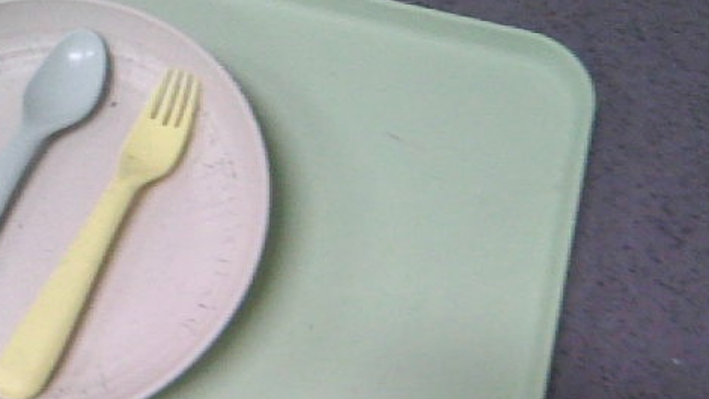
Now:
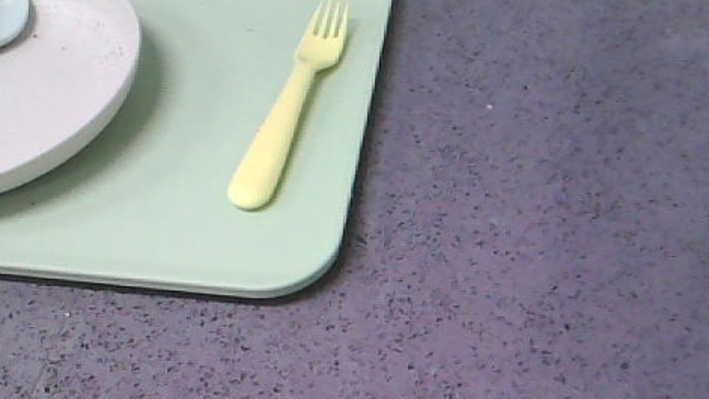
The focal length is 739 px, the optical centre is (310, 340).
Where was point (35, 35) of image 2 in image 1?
[116, 104]
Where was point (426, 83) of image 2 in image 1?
[619, 275]
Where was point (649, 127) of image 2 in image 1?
out of view
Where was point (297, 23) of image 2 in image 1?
[460, 135]
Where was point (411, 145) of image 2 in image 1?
[594, 382]
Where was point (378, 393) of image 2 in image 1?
out of view
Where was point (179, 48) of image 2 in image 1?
[306, 157]
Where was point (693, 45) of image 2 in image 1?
out of view
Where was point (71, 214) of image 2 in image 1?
out of view
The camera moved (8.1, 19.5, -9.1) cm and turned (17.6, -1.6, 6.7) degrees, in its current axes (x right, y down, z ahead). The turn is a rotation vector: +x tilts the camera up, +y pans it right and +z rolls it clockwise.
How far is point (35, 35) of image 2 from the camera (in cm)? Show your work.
In image 1: (116, 104)
Lens distortion: small
Corrected for the turn = (116, 104) rotated by (-17.6, 1.6, -6.7) degrees = (134, 360)
Parallax in y = 360 - 35 = 325 px
Pixels from centre = 360 - 340 = 20 px
Depth = (focal length × move down - pixels from centre × move ahead) / parallax = (739 × 19.5 - 20 × (-9.1)) / 325 = (14410.5 - (-182)) / 325 = 14592.5 / 325 = 44.9 cm
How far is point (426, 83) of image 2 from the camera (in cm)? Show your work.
In image 1: (619, 275)
Lens distortion: small
Corrected for the turn = (619, 275) rotated by (-17.6, 1.6, -6.7) degrees = (651, 466)
Parallax in y = 466 - 83 = 383 px
Pixels from centre = 466 - 340 = 126 px
Depth = (focal length × move down - pixels from centre × move ahead) / parallax = (739 × 19.5 - 126 × (-9.1)) / 383 = (14410.5 - (-1146.6)) / 383 = 15557.1 / 383 = 40.6 cm
